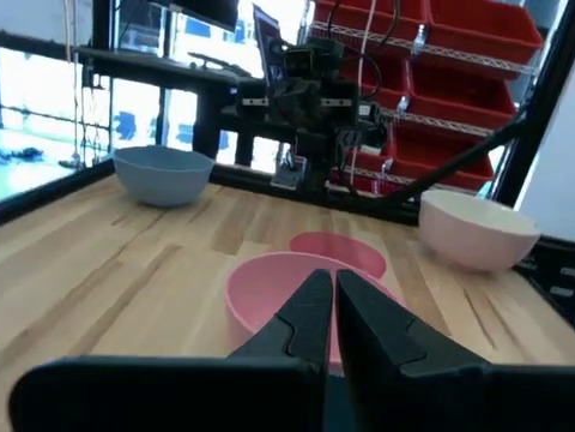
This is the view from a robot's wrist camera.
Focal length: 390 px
depth reading for the spot at (194, 127) (m) = 1.108
depth to the spot at (20, 95) (m) = 3.003
closest to lens, the spot at (514, 261) or the spot at (138, 132) = spot at (514, 261)
estimated depth of the spot at (410, 39) (m) = 1.983
